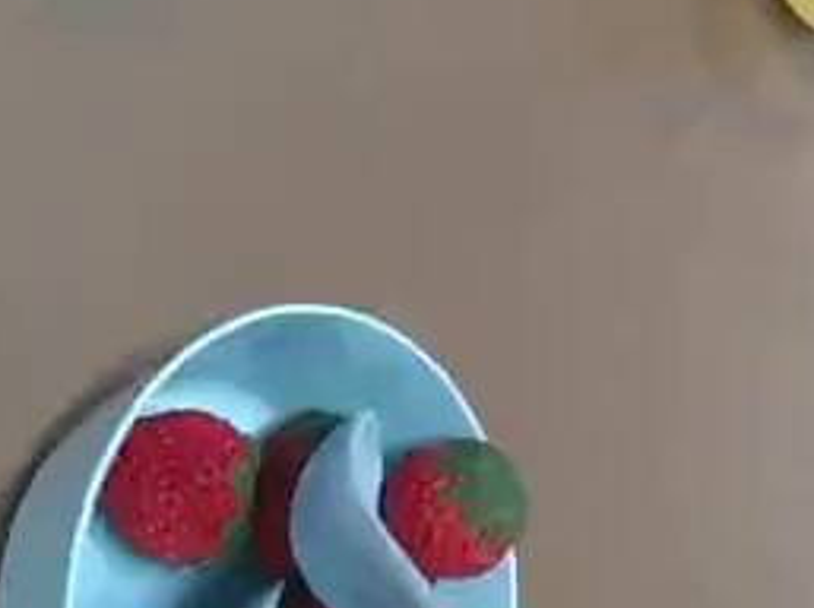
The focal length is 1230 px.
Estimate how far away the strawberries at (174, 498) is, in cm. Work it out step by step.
True size: about 3.2 cm
Endpoints: (148, 560), (209, 417)
Apparent size = sqrt((209 - 148)^2 + (560 - 417)^2) = 155 px
Distance = focal length * true size / apparent size = 1230 * 3.2 / 155 = 25.4 cm
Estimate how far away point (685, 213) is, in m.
0.437
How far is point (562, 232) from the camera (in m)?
0.386
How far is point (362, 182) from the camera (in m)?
0.327
